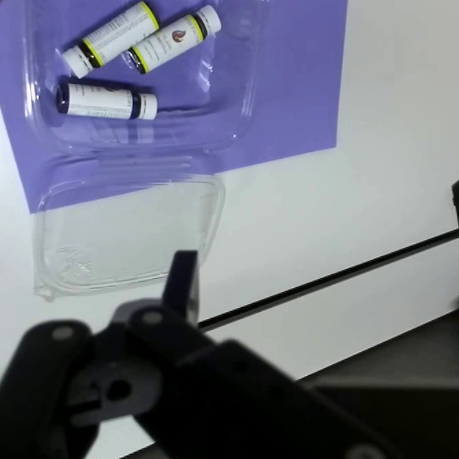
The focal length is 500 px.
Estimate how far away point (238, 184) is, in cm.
52.9
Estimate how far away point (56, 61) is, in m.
0.395
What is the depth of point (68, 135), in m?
0.425
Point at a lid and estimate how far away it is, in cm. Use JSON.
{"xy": [128, 210], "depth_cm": 48.4}
